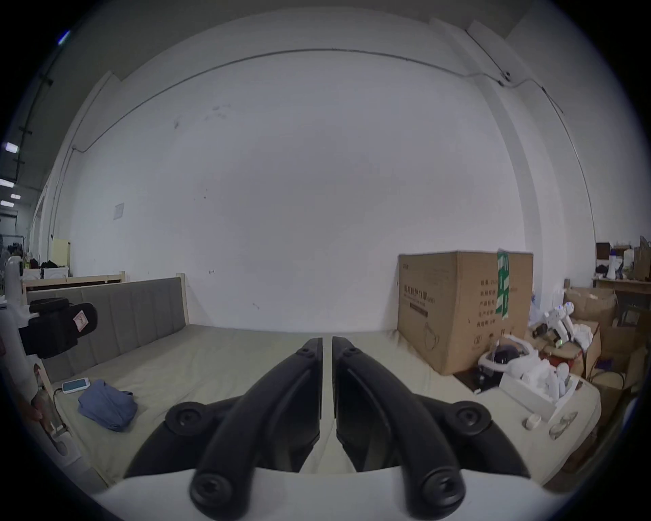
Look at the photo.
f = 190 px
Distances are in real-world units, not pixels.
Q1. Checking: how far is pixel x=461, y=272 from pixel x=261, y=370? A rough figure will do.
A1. That's roughly 34 in.

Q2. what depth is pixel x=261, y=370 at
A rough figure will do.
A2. Approximately 27 in.

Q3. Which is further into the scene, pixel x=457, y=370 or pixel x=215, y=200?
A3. Pixel x=215, y=200 sits farther back.

